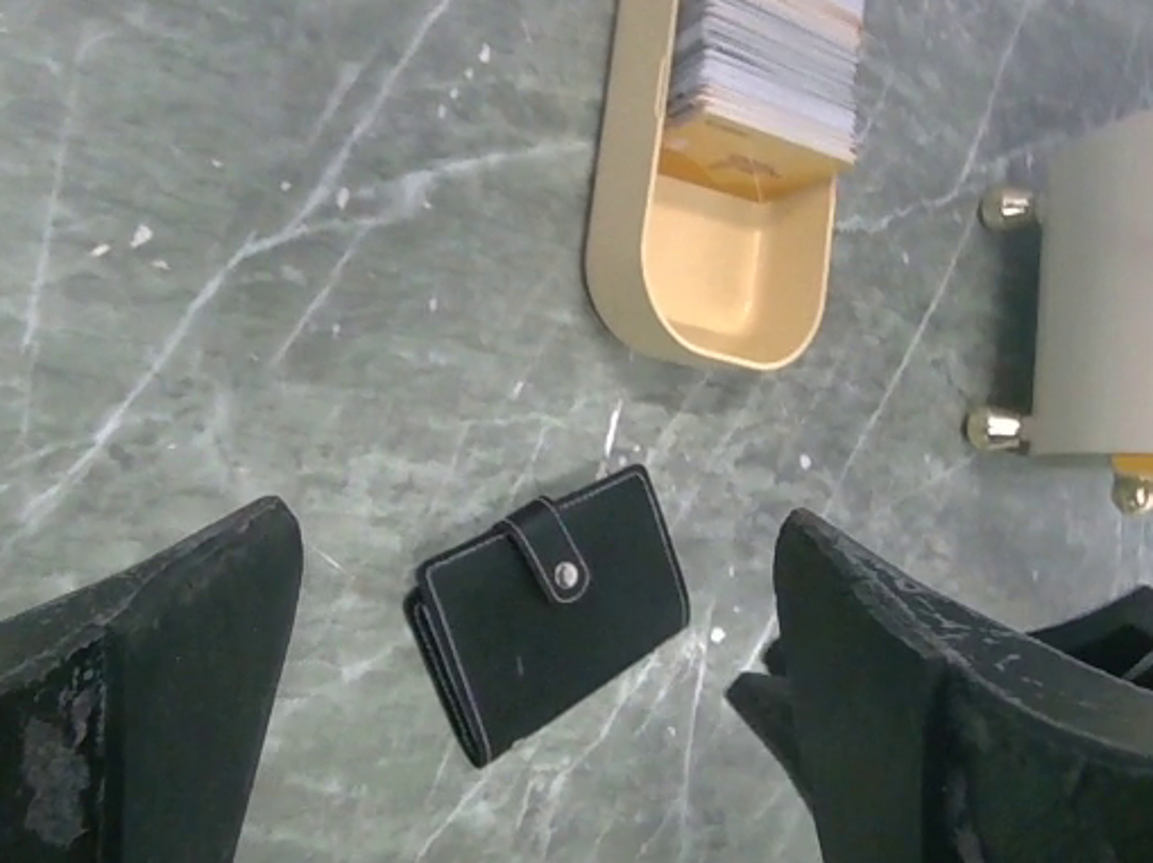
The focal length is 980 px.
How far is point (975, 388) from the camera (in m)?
0.556
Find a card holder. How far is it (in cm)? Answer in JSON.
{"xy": [547, 603], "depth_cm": 36.6}
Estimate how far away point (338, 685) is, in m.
0.336
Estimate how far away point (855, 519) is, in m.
0.494
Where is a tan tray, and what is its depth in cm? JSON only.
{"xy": [707, 263], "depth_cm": 43.0}
